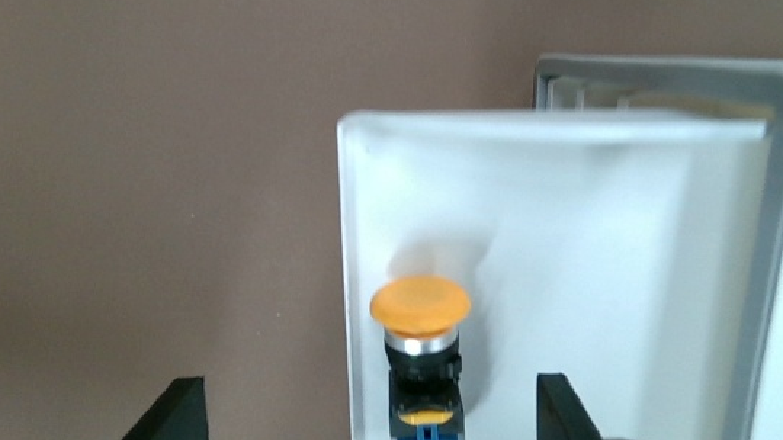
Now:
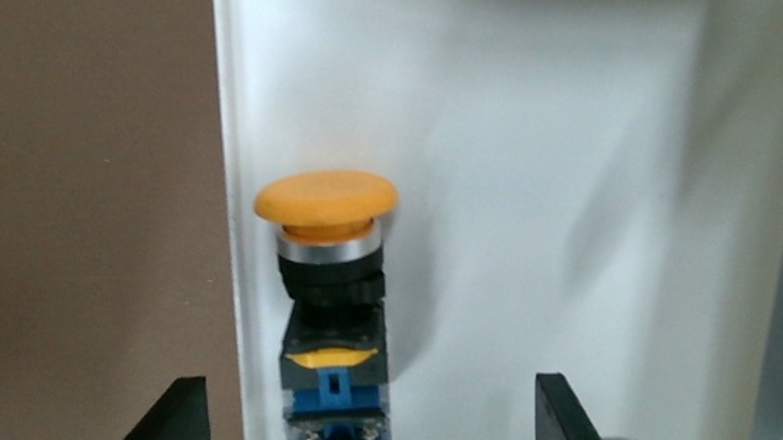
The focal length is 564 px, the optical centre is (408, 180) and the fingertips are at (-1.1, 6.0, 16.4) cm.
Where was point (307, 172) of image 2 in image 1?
[404, 278]
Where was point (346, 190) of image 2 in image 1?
[435, 302]
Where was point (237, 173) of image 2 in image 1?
[354, 280]
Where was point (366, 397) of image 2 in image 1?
out of view
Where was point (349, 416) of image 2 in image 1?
out of view
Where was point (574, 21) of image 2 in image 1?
[592, 173]
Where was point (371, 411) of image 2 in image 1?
out of view
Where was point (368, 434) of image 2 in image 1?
out of view
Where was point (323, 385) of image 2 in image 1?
[419, 434]
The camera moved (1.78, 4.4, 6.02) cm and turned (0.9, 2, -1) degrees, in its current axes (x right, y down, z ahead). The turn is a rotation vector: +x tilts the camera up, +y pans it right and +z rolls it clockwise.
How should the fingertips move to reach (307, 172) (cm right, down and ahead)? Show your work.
Match in image 1: (404, 278)
Lens distortion: small
Corrected for the turn = (404, 278) rotated by (-0.9, -2, 1) degrees = (382, 287)
Disparity in y = 287 - 172 = 115 px
Pixels from centre = 287 - 180 = 107 px
Depth = (focal length * move down - pixels from centre * move ahead) / disparity = (564 * 4.4 - 107 * 6.02) / 115 = (2481.6 - 644.14) / 115 = 1837.46 / 115 = 16.0 cm
Right of the camera = (x - centre x) * depth / focal length = (307 - 408) * 16.0 / 564 = -2.9 cm
Down from the camera = (y - centre y) * depth / focal length = (172 - 180) * 16.0 / 564 = -0.2 cm
From the fingertips = (right, down, depth) - fingertips = (-2.9, -0.2, 16.0) - (-1.1, 6.0, 16.4) = (-1.8, -6.2, -0.4) cm
Between the fingers? no
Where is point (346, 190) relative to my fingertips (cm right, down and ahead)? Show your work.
Match in image 1: (435, 302)
Lens distortion: small
Corrected for the turn = (435, 302) rotated by (-0.9, -2, 1) degrees = (413, 311)
Disparity in y = 311 - 190 = 121 px
Pixels from centre = 311 - 180 = 131 px
Depth = (focal length * move down - pixels from centre * move ahead) / disparity = (564 * 4.4 - 131 * 6.02) / 121 = (2481.6 - 788.62) / 121 = 1692.98 / 121 = 14.0 cm
Right of the camera = (x - centre x) * depth / focal length = (346 - 408) * 14.0 / 564 = -1.5 cm
Down from the camera = (y - centre y) * depth / focal length = (190 - 180) * 14.0 / 564 = 0.2 cm
From the fingertips = (right, down, depth) - fingertips = (-1.5, 0.2, 14.0) - (-1.1, 6.0, 16.4) = (-0.4, -5.8, -2.4) cm
Between the fingers? no
